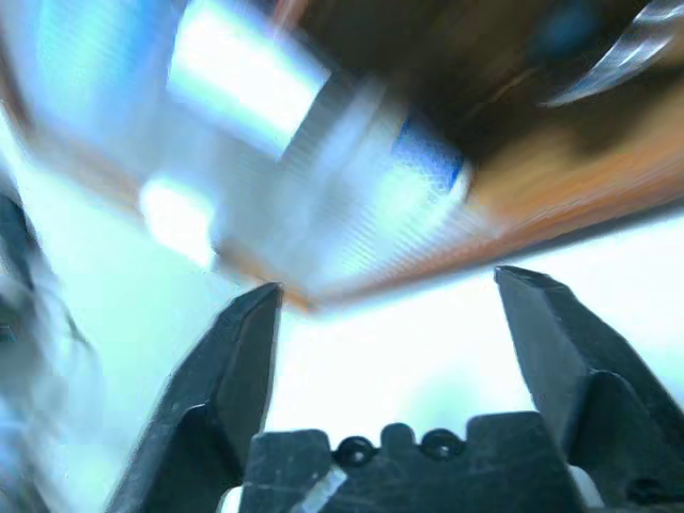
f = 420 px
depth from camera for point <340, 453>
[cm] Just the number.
6.4
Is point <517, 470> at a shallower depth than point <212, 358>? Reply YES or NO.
YES.
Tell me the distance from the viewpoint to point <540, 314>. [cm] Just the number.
8.6
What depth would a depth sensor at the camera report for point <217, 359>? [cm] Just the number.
7.5
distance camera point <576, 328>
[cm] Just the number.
7.6
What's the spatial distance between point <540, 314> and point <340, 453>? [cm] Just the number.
5.1
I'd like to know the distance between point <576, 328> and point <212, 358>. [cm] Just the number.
6.7
